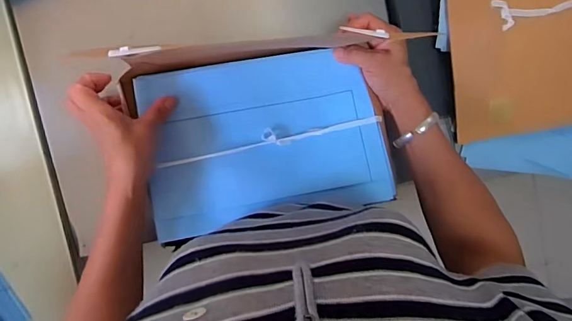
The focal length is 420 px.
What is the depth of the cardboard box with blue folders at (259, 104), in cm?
53.9
